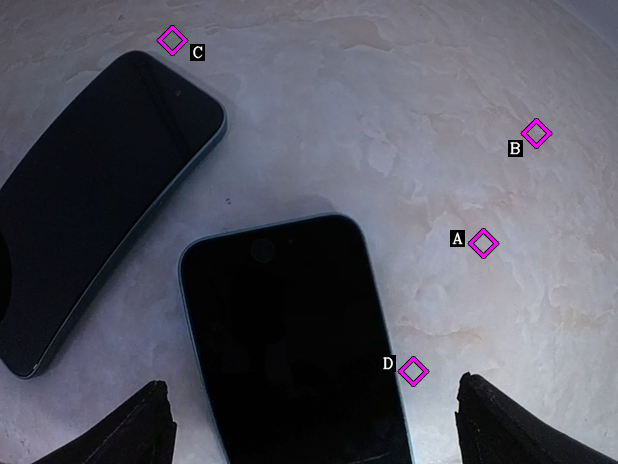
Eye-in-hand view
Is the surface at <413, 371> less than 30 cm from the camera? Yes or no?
yes

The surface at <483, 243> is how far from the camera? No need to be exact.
about 15 cm

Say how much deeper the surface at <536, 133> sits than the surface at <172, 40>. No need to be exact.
about 3 cm

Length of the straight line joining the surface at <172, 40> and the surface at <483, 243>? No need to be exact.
about 19 cm

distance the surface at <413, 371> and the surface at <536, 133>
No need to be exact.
about 16 cm

